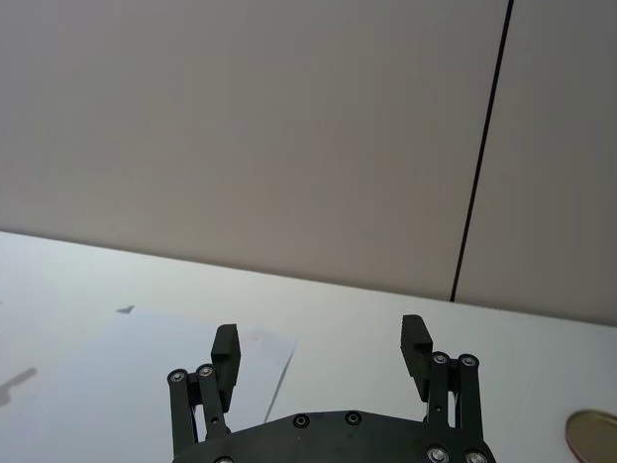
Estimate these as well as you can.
Pixel (x=545, y=30) sits 12.6 inches from the camera.
Going straight from pixel (x=517, y=379) to pixel (x=602, y=85) covers 10.5 inches.
Pixel (x=86, y=304) appears at a camera distance of 17.6 inches.
From where the picture was taken, pixel (x=517, y=379) is about 14.1 inches away.
